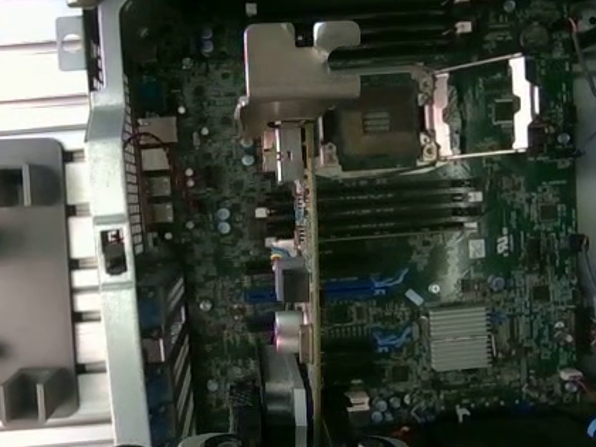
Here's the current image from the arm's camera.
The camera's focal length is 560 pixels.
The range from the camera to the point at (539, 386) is 0.420 m.
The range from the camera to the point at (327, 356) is 0.404 m.
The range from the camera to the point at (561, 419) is 0.398 m.
